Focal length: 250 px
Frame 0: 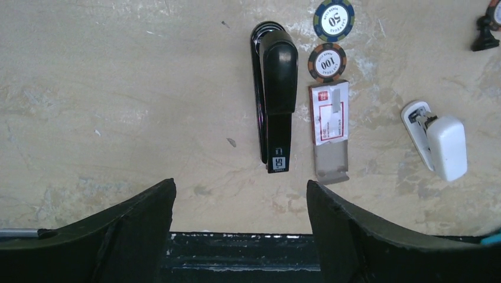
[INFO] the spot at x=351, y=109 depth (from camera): 29 cm
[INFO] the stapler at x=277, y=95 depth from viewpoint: 21 cm
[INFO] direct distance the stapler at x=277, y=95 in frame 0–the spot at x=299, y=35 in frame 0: 8 cm
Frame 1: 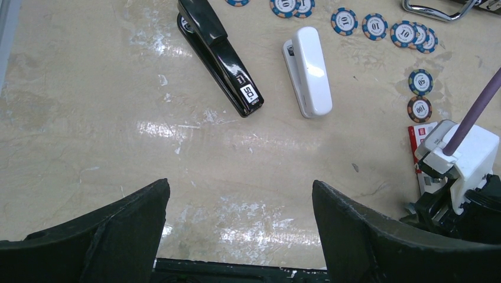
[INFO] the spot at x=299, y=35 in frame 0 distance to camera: 25 cm
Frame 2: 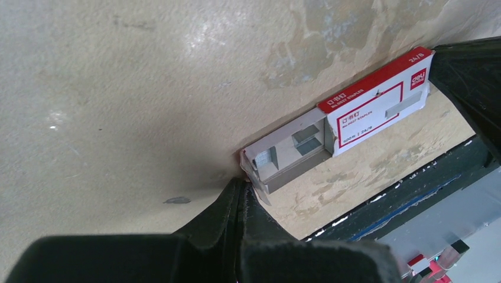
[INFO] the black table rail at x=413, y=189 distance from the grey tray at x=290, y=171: 20 cm
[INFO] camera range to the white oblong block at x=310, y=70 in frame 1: 29 cm
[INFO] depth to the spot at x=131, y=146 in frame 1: 30 cm
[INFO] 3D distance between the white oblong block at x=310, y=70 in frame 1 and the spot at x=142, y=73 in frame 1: 20 cm
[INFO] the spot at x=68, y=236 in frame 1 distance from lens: 7 cm
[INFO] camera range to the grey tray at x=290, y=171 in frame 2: 15 cm
